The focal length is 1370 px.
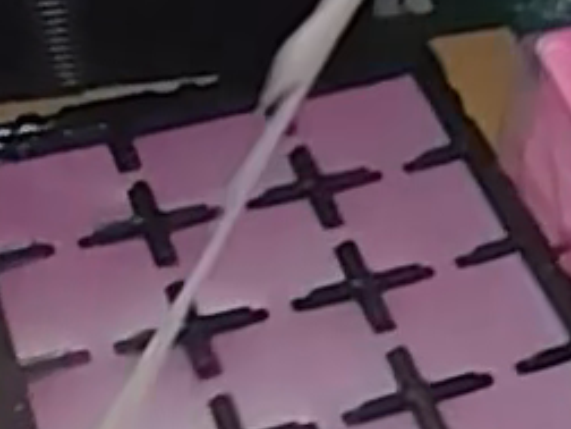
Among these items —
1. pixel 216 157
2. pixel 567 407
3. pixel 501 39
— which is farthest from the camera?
pixel 501 39

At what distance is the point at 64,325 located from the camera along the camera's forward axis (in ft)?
2.470

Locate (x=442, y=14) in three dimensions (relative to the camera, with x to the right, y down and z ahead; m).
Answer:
(0.117, -0.148, 1.020)

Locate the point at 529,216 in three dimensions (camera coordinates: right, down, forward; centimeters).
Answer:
(14.6, 0.1, 81.7)

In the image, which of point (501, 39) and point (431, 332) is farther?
point (501, 39)

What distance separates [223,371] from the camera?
0.743m

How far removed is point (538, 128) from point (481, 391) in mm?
194

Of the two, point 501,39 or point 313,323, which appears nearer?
point 313,323

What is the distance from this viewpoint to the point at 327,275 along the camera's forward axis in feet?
2.584

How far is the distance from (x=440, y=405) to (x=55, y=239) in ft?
0.798

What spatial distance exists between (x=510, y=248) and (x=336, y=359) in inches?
5.12

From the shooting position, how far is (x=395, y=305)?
2.540 ft

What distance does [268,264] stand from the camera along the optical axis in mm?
788

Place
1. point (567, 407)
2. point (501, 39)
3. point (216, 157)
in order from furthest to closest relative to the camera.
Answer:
1. point (501, 39)
2. point (216, 157)
3. point (567, 407)

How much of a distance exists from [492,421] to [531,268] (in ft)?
0.364

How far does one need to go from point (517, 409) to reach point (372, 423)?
7.9 cm

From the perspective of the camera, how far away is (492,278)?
78.9cm

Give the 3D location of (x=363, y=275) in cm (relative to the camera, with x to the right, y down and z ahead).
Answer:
(4.5, 3.5, 78.6)

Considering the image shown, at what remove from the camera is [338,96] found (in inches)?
34.84

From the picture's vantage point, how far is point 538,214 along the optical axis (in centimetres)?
82.3

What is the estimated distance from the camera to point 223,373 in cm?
74.3

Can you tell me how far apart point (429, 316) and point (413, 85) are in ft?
0.590

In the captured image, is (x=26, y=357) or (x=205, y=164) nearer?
(x=26, y=357)
